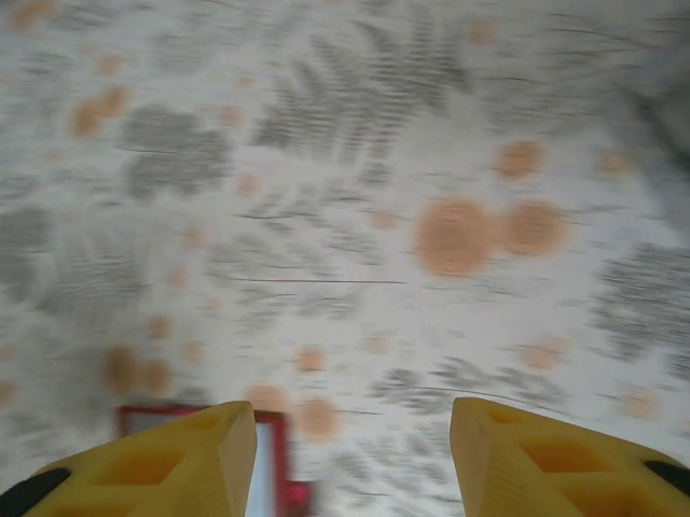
is the surface at (383, 417) nearer to camera compared to the surface at (607, 302)
Write 1 for yes and 0 for no.
0

what is distance of the surface at (118, 45) to the camera
Use inches.
The estimated depth of the surface at (118, 45) from the camera is 15.1 inches.

Would you say the surface at (628, 406) sits under 5 inches away from the camera? Write 1 for yes and 0 for no.
0

The surface at (415, 124) is how far from the camera in inches?
The distance between the camera and the surface at (415, 124) comes out to 10.1 inches.

Less than 20 inches between the lens and the surface at (654, 26)? Write 1 for yes and 0 for no.
1

